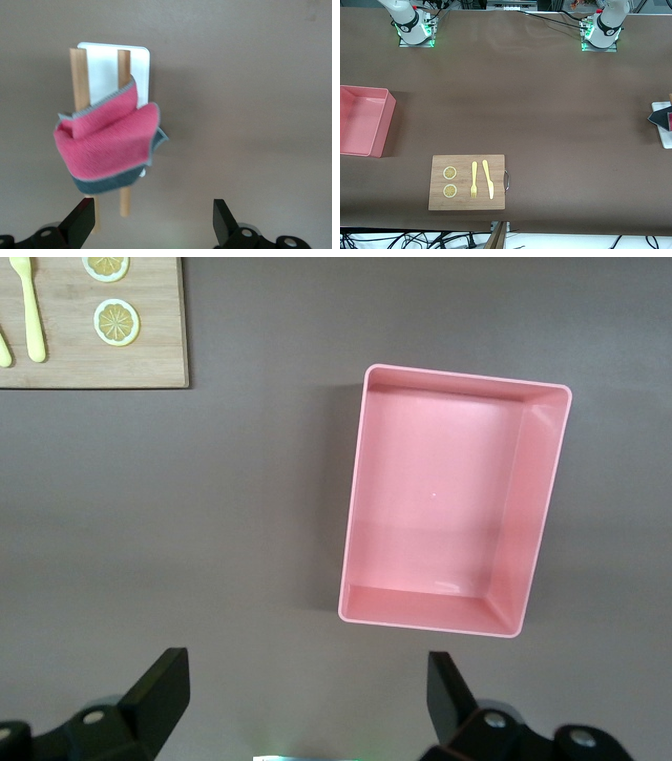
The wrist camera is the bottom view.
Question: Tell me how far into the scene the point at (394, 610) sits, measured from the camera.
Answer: about 566 millimetres

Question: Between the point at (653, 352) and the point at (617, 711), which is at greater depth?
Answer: the point at (617, 711)

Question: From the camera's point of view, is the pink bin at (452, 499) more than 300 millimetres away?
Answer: yes

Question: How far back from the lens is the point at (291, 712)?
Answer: about 674 millimetres

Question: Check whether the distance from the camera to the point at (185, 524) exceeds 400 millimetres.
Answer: yes

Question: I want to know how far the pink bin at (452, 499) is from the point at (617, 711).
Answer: about 460 millimetres

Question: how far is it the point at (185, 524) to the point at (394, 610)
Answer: about 335 millimetres

